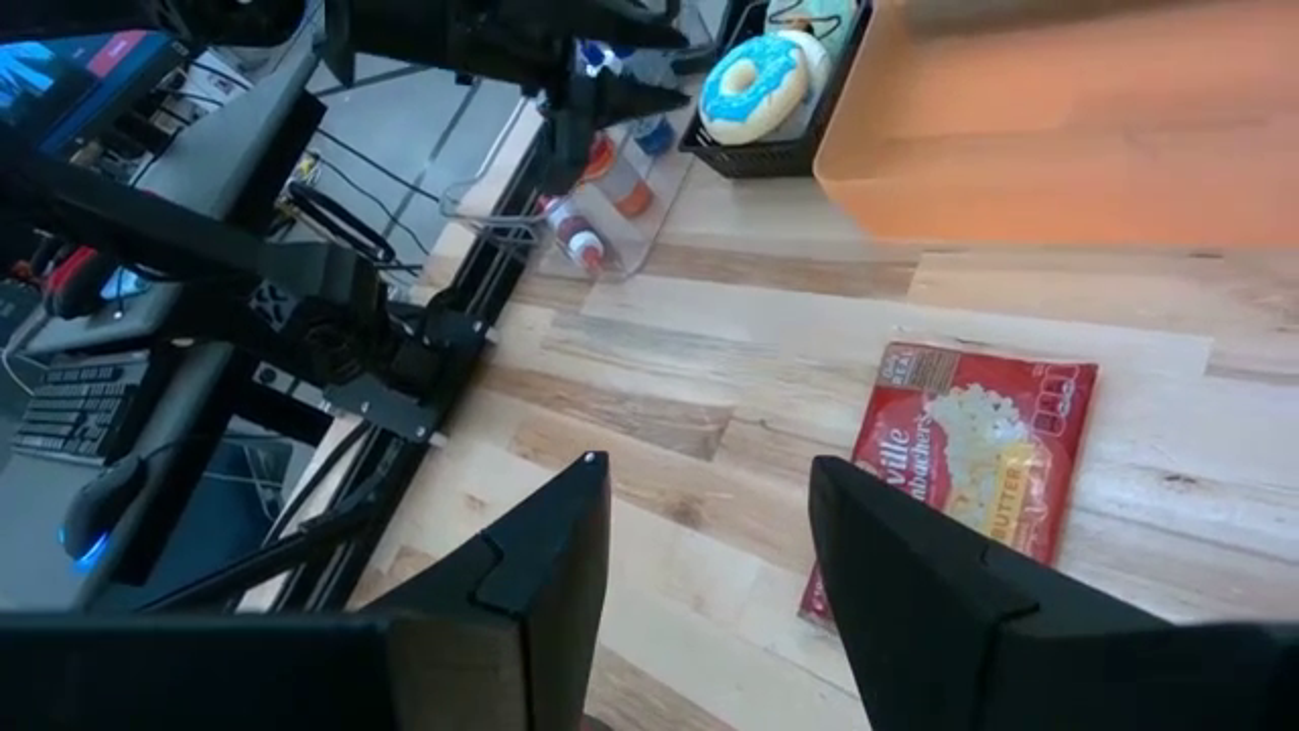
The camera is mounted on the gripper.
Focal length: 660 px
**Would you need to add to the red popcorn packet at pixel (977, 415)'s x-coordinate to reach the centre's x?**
no

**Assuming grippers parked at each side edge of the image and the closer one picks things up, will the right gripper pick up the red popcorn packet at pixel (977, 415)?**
yes

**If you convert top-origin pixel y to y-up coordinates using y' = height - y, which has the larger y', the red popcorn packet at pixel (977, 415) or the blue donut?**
the blue donut

